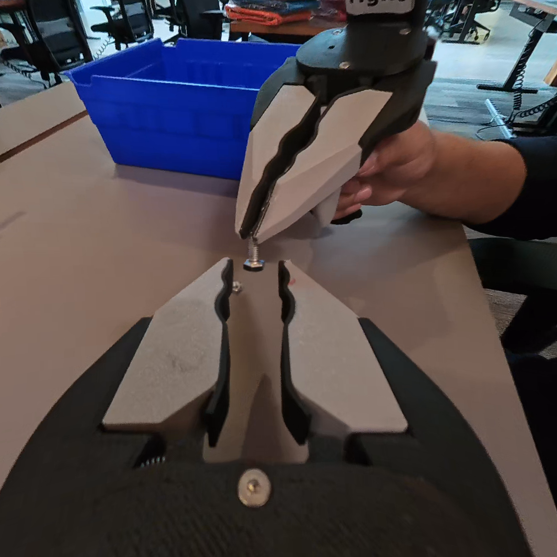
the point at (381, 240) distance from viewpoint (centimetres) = 29.5
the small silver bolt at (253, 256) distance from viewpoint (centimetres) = 14.2
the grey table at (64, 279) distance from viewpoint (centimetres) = 23.6
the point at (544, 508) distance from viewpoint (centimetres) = 15.4
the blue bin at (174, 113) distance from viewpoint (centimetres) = 30.4
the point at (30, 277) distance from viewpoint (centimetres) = 23.4
